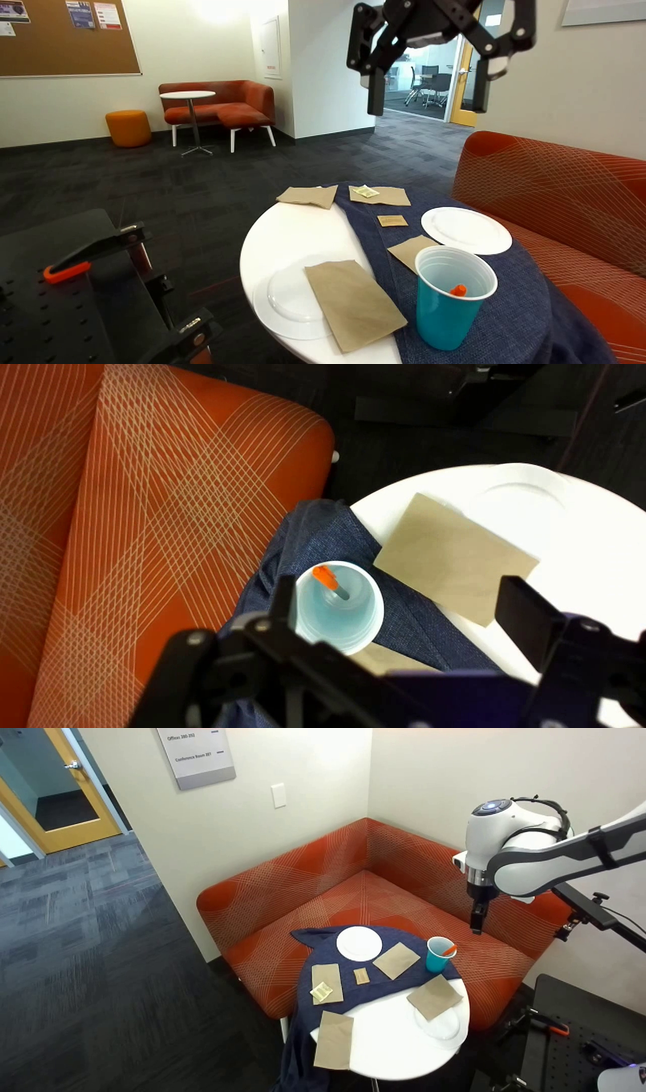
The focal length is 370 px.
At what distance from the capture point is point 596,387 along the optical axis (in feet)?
3.525

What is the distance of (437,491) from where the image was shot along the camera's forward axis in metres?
0.453

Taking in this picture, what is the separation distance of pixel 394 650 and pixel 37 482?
73.2 centimetres

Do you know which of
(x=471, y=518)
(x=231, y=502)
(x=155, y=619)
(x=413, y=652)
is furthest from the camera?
(x=155, y=619)

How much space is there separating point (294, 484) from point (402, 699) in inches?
28.13

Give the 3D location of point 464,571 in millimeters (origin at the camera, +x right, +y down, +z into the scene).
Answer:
(173, 32, 454)

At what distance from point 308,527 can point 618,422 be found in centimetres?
110.8

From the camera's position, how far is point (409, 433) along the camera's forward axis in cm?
112.3

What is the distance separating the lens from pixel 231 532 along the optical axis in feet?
2.534

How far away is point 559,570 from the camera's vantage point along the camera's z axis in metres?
0.447

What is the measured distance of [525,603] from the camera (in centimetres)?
13.6

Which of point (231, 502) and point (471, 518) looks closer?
point (471, 518)

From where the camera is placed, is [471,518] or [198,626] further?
[198,626]

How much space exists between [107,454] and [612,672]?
89.5cm

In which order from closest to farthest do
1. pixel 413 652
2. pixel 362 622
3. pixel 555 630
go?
pixel 555 630 → pixel 362 622 → pixel 413 652

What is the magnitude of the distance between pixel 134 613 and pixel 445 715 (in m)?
0.874

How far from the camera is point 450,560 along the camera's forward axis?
45.5cm

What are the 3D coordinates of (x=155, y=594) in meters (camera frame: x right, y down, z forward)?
(-0.363, 0.106, 0.812)

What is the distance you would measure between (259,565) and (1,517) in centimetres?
48.1

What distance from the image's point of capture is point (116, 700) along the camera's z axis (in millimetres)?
866

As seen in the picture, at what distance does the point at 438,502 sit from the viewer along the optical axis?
0.449m

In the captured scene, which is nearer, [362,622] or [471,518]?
[362,622]

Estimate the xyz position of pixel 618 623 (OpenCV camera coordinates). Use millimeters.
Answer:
(360, 94, 449)
